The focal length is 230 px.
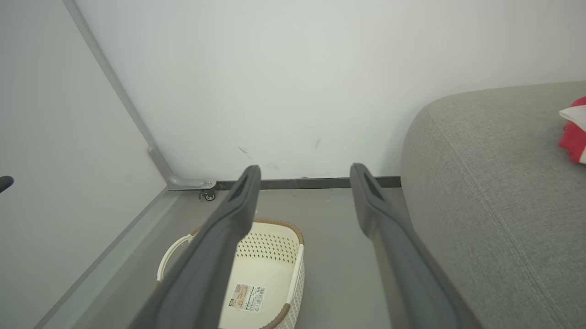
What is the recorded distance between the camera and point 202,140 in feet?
2.463

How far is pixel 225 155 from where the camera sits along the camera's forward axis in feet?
2.535

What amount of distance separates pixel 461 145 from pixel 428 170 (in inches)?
2.55

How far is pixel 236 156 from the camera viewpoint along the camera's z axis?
0.766 meters

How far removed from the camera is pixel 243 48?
21.54 inches

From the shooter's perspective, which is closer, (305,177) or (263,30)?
(263,30)

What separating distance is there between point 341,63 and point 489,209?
16.27 inches

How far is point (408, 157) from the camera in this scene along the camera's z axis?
49.3 cm

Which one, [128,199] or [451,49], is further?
[128,199]

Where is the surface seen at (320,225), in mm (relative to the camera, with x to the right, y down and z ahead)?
(79, 181, 667)

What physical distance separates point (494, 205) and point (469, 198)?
3.0 cm

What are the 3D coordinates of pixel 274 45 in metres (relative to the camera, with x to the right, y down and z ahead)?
(-0.045, -0.280, 0.529)

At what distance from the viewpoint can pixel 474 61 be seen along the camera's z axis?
0.464 m

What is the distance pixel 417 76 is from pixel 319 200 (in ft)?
1.455

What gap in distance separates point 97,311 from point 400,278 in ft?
2.734

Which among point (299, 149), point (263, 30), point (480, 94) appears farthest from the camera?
point (299, 149)

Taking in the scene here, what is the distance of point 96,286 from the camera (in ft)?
2.022

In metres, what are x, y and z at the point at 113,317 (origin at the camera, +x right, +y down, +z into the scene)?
(-0.461, 0.394, 0.549)

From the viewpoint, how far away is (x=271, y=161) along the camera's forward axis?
749mm

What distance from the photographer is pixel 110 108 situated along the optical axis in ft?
2.144

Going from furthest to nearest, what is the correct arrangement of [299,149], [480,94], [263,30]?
[299,149] → [263,30] → [480,94]

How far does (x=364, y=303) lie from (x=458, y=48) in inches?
22.59

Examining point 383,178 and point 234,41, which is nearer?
point 234,41
